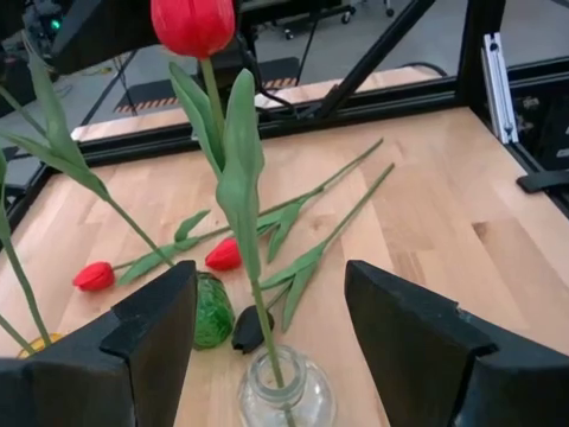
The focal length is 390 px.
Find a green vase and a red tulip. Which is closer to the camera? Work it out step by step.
Green vase: pixel (213, 326), depth ≈ 36.1 cm
Red tulip: pixel (195, 23), depth ≈ 15.3 cm
Depths: 15.3 < 36.1
Closer to the camera: red tulip
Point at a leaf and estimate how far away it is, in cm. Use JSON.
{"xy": [190, 223], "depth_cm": 48.0}
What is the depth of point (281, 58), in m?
2.971
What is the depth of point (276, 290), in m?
0.412
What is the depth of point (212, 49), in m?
0.164
